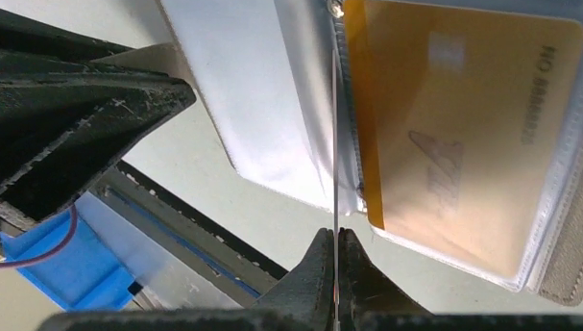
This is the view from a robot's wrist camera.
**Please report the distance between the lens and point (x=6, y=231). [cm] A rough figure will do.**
About 16 cm from the camera.

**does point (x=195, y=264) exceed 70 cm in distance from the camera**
no

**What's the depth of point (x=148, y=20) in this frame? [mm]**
Roughly 188 mm.

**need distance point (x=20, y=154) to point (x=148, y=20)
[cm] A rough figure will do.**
Approximately 7 cm.

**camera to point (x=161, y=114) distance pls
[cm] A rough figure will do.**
The camera is 18 cm from point (x=161, y=114).

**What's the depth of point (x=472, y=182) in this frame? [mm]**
I'd estimate 110 mm.

